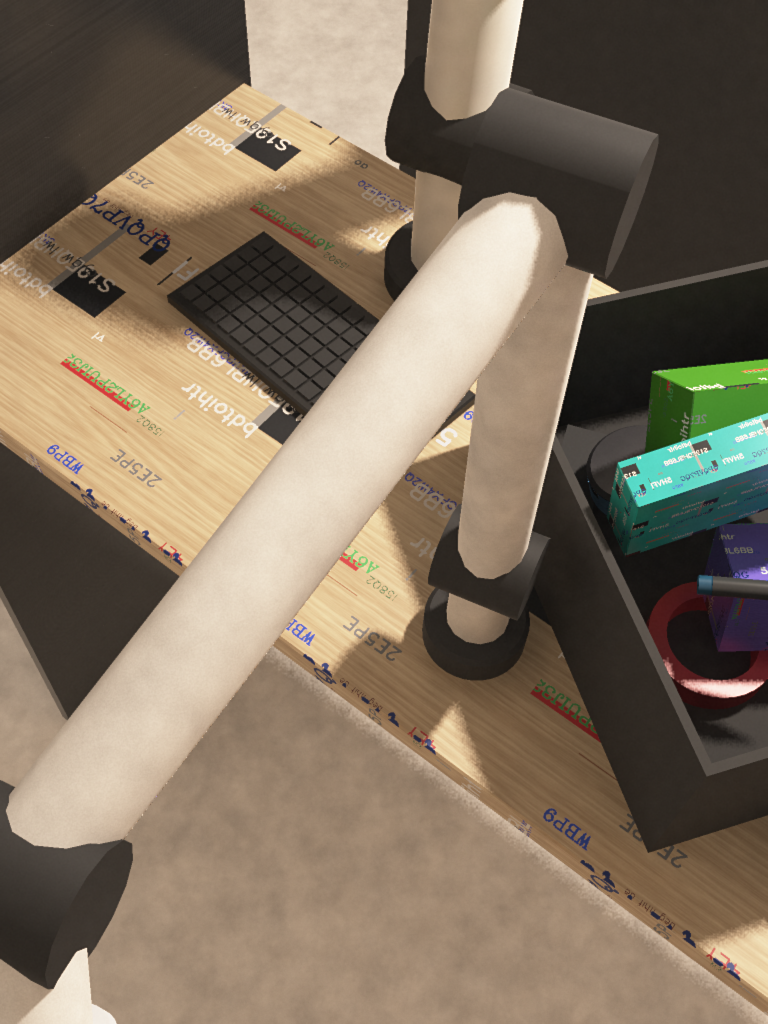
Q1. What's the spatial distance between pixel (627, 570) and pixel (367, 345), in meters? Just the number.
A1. 0.562

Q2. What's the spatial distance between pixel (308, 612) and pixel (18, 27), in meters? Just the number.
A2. 0.586

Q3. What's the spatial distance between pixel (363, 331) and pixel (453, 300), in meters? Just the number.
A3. 0.640

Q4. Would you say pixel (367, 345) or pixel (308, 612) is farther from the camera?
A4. pixel (308, 612)

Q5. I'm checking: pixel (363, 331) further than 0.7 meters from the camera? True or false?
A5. true

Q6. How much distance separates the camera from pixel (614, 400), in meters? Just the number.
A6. 1.092

